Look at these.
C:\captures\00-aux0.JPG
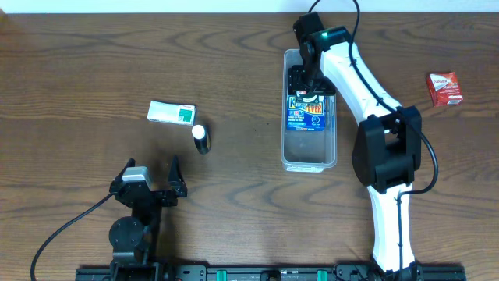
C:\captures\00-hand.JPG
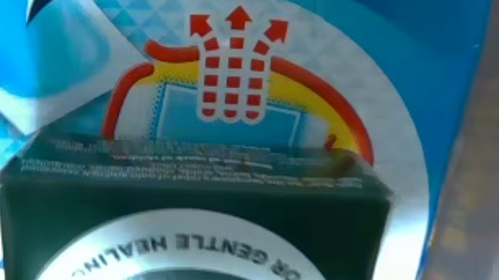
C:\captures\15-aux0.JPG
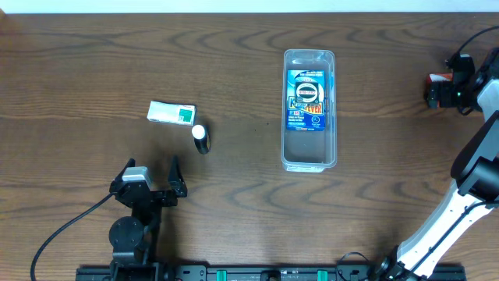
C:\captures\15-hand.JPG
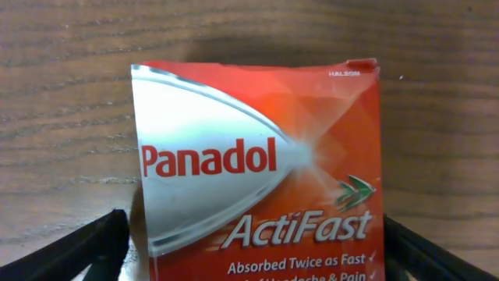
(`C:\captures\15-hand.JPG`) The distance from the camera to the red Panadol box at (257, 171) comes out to 0.068 m.
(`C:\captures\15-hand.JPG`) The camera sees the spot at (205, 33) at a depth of 0.103 m.
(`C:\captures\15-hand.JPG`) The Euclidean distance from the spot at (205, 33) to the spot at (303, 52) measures 0.041 m.
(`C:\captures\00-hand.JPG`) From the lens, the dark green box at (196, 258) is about 0.083 m away.
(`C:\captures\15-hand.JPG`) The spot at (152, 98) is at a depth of 0.068 m.
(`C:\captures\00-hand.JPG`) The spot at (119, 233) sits 0.080 m from the camera.
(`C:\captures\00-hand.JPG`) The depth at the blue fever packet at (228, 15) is 0.099 m.
